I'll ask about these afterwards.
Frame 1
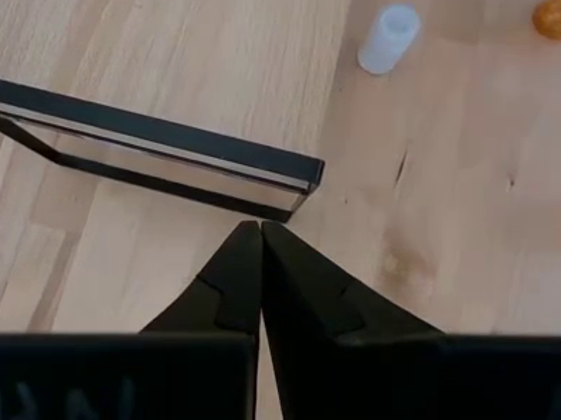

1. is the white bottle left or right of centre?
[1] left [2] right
2
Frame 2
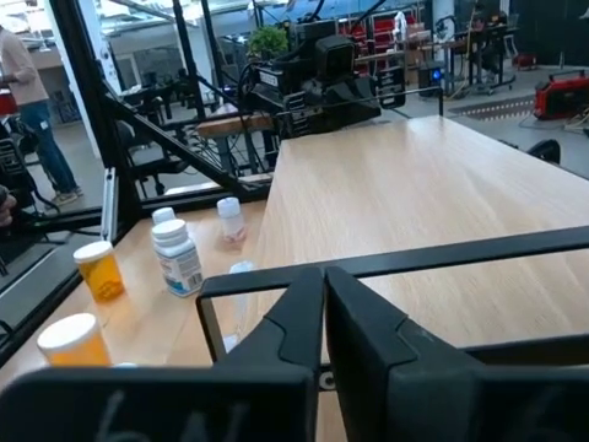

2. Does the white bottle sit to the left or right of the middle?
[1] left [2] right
1
